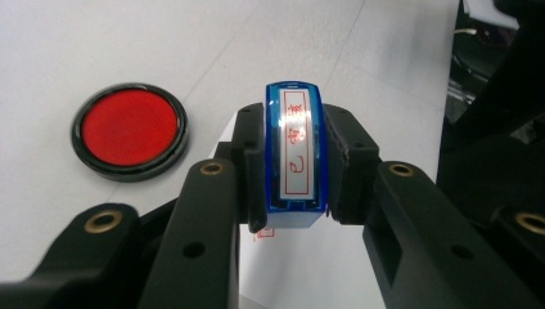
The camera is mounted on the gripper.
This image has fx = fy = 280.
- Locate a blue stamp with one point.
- (294,155)
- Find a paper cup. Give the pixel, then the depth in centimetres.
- Paper cup not visible.
